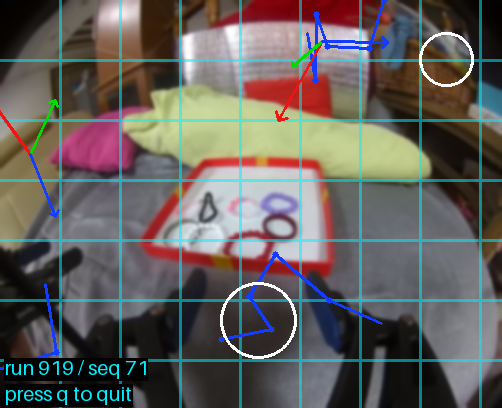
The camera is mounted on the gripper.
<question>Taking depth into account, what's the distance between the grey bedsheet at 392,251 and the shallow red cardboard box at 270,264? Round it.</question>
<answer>About 19cm</answer>
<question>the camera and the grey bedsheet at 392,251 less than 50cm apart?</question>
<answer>Yep</answer>
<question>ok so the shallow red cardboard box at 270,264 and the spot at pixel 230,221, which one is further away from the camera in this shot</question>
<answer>The spot at pixel 230,221</answer>
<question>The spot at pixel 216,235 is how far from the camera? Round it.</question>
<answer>About 28cm</answer>
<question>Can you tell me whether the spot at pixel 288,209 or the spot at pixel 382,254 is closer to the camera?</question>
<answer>The spot at pixel 382,254</answer>
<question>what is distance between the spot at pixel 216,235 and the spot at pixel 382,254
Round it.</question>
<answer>About 25cm</answer>
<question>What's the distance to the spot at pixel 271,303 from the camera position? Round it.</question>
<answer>About 20cm</answer>
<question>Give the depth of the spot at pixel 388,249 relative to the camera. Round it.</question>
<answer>About 24cm</answer>
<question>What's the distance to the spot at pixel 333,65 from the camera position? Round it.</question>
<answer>About 63cm</answer>
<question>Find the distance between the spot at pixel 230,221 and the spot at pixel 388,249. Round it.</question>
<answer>About 25cm</answer>
